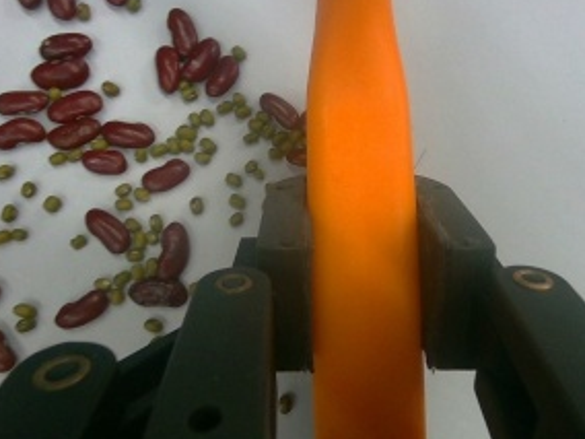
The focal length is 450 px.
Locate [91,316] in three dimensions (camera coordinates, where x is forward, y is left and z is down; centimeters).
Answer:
(13.9, 6.0, 2.9)

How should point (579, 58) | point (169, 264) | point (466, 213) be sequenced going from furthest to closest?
point (579, 58) > point (169, 264) > point (466, 213)

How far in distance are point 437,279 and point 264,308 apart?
0.031 meters

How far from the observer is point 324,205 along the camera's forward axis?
0.080 meters

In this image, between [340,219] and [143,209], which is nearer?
[340,219]

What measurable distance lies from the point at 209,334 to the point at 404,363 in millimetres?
39

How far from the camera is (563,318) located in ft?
0.199

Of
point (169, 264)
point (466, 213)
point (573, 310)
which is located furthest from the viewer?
point (169, 264)

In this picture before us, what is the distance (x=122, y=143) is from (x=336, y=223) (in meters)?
0.094

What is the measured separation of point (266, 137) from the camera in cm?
15.3

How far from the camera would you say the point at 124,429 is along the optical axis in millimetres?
63

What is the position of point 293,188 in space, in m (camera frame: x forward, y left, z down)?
(0.096, 0.000, -0.007)

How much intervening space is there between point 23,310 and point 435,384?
0.133m

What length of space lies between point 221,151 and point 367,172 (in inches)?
3.26

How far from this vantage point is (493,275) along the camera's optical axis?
0.236ft

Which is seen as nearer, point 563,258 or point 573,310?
point 573,310

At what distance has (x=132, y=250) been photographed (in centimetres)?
14.3

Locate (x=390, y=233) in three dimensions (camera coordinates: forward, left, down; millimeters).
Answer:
(79, -18, 3)

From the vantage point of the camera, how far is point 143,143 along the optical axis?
0.147m

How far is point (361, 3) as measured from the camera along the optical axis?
0.255ft

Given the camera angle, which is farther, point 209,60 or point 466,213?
point 209,60

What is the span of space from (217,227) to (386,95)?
0.084 metres

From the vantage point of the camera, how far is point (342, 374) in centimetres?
8.1
